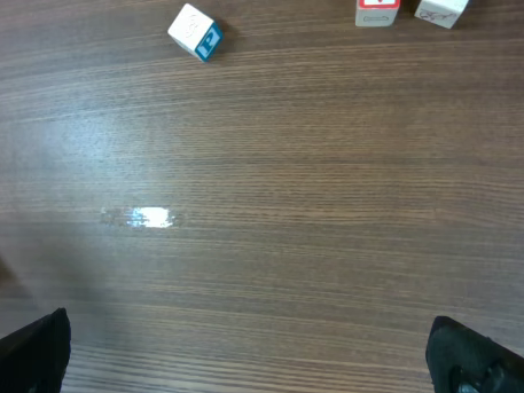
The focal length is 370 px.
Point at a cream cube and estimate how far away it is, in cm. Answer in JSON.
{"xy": [383, 12], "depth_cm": 28.9}
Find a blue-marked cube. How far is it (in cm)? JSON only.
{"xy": [195, 31], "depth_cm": 31.2}
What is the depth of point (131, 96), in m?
0.357
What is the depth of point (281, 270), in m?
0.327
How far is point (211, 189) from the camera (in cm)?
34.0
